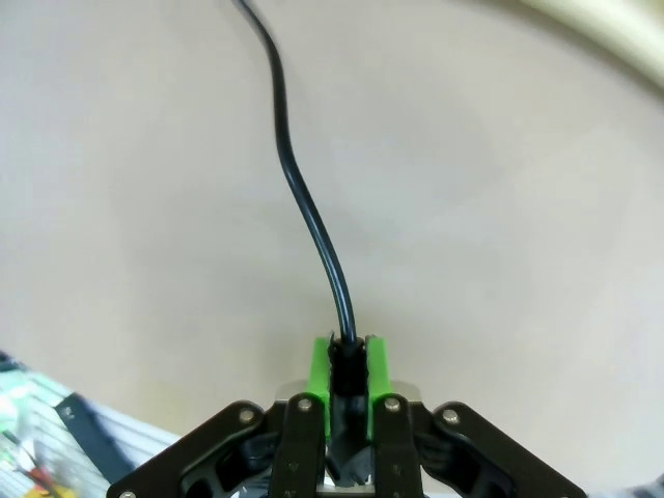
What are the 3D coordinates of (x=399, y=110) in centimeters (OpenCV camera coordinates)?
(4.7, -10.4, 24.8)

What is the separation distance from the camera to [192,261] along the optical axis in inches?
10.13

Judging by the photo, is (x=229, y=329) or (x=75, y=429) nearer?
(x=229, y=329)

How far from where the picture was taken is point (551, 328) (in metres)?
0.262

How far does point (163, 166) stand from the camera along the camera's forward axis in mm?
251

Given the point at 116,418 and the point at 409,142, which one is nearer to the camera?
the point at 409,142

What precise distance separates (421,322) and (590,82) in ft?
0.830

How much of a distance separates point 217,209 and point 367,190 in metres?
0.105

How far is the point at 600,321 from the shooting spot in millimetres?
262

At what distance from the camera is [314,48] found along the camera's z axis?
244 mm

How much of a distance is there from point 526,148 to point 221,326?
262mm

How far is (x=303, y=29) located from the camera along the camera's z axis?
242mm

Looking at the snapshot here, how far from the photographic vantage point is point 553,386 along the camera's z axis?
0.874 ft

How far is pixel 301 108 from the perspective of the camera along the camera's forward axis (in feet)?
0.815

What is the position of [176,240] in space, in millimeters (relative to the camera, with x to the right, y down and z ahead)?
(-112, -13, 256)

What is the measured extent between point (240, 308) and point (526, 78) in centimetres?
28.1

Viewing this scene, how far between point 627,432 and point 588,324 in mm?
154

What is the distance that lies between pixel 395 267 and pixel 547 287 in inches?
4.88

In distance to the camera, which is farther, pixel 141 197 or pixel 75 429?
pixel 75 429

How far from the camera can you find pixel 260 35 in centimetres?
24.3

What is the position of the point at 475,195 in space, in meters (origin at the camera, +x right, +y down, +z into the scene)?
(0.102, -0.045, 0.254)
